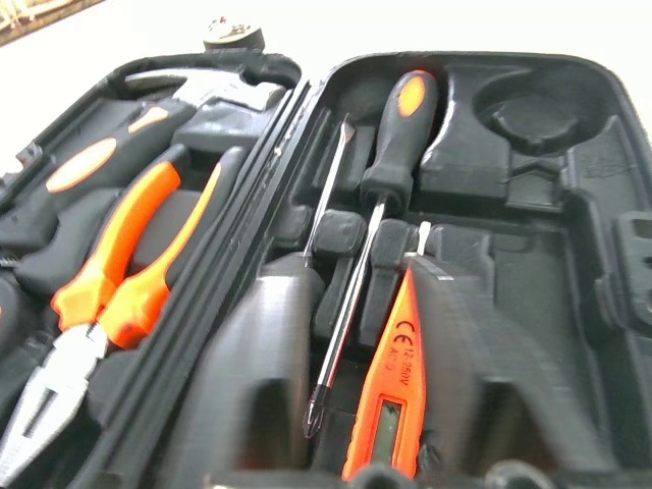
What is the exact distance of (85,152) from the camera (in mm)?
203

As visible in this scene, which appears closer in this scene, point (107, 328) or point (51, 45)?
point (107, 328)

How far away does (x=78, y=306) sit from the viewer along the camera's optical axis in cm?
14.6

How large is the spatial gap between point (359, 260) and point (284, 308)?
78mm

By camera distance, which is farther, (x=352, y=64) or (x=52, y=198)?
(x=352, y=64)

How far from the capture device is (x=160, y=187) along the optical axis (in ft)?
0.617

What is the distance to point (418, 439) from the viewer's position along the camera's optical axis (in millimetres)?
95

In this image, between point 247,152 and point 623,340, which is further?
point 247,152

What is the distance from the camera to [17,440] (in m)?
0.120

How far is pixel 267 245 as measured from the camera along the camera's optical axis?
0.518ft

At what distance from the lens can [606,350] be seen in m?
0.123

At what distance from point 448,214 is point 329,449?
0.333 feet

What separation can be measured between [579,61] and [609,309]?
0.124 meters

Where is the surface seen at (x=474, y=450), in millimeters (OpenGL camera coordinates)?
(25, -34, -67)

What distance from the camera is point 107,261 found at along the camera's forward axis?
159 mm

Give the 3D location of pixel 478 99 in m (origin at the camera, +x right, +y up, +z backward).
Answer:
(0.074, 0.071, -0.195)

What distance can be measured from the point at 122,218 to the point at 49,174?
0.063 metres

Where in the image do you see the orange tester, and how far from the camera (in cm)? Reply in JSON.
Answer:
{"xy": [393, 392], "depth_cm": 10.0}
